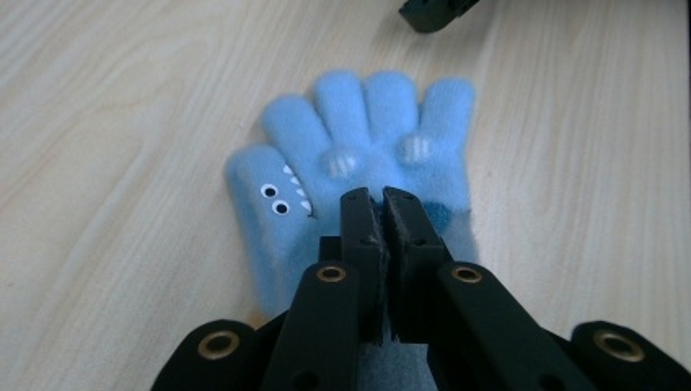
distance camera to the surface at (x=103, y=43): 15.2 centimeters
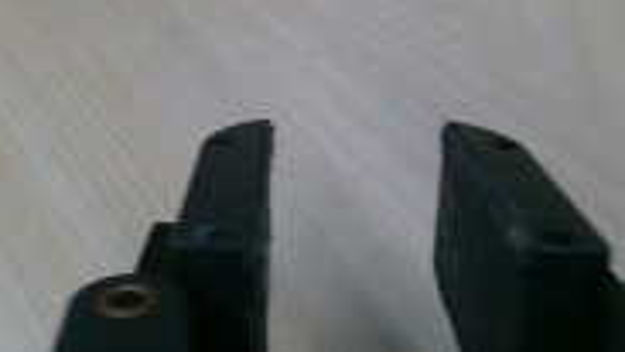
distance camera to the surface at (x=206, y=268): 7.3 centimeters
